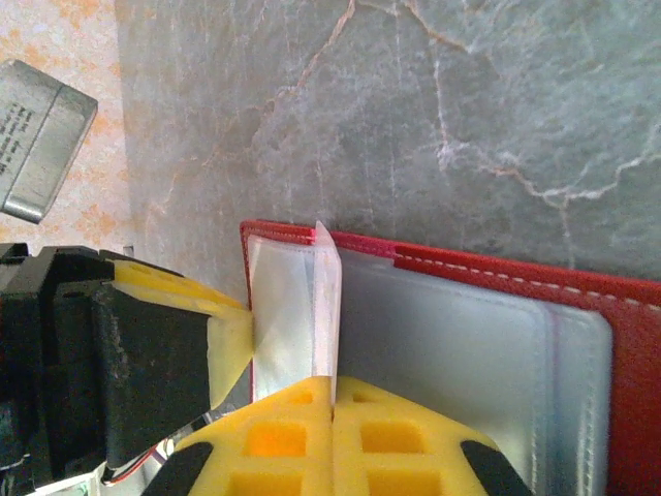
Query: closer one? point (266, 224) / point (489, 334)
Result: Point (489, 334).
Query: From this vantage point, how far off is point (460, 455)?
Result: ~6.0 cm.
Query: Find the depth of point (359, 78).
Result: ~10.6 cm.
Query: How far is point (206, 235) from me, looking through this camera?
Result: ~23.9 cm.
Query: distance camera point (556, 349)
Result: ~6.6 cm.
